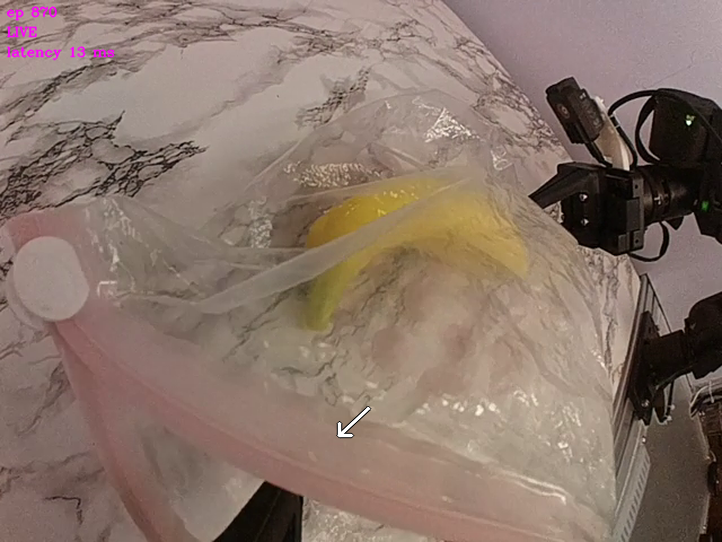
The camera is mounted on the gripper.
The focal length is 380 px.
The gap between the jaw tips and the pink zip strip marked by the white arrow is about 4 inches.
